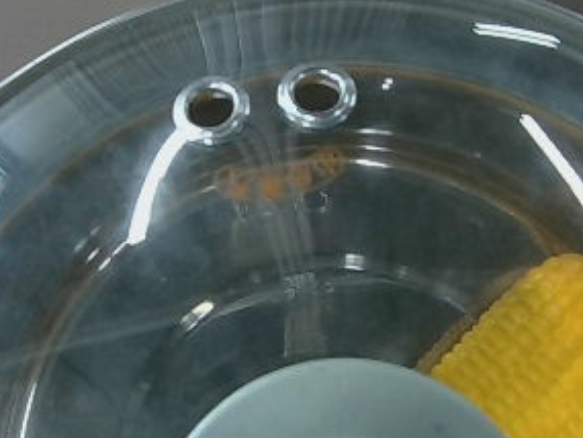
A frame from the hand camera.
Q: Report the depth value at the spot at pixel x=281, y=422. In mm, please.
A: 165 mm
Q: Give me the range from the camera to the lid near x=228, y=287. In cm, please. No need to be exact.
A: 26 cm
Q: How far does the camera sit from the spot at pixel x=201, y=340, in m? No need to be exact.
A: 0.27 m
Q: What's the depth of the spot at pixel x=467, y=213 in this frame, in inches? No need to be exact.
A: 10 in
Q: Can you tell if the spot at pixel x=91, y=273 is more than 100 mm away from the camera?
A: yes
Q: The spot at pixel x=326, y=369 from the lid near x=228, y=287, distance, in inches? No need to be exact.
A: 4 in
